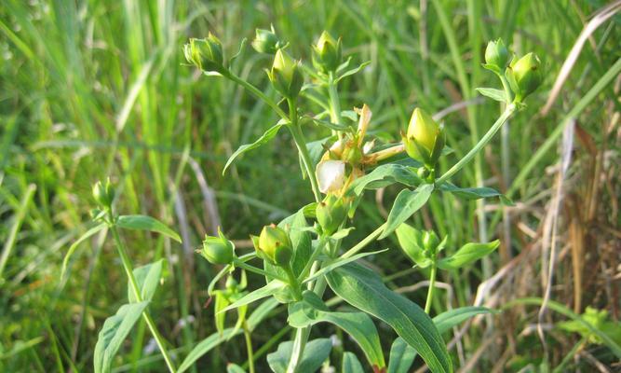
* **the plant branch at (479,144) depth estimate (centimeters):** 30.6
* **the slender green stalk at (303,147)/the narrow lance-shaped leaf at (146,225) closer to camera:** slender green stalk
* **pixel (518,89) to the plant branch at (479,144) straight line (centimeters):** 2.7
* **pixel (332,214) / the slender green stalk at (303,147) distance (centimeters):** 2.4
* **camera depth of pixel (332,214) (centimeters):** 30.7
* **distance camera to pixel (518,89) (centimeters):** 32.1
* **camera range to pixel (380,299) (centimeters):** 31.3
* **pixel (329,221) distance from lens (centimeters):** 30.8
